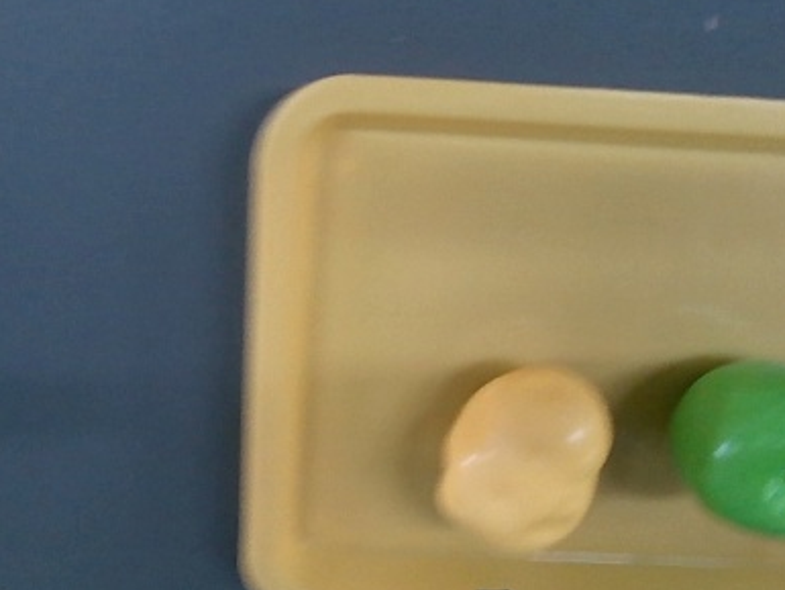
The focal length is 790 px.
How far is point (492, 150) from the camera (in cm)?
34.1
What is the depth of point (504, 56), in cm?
32.9
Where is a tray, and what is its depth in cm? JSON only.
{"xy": [331, 256], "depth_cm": 35.7}
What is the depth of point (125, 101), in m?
0.337
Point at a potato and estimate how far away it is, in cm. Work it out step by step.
Pixel: (529, 456)
Edge pixels: (484, 539), (568, 369)
Apparent span = sqrt((568 - 484)**2 + (539 - 369)**2) = 190 px
Real span ~ 8.6 cm
Depth = focal length * real span / apparent span = 790 * 8.6 / 190 = 35.8 cm
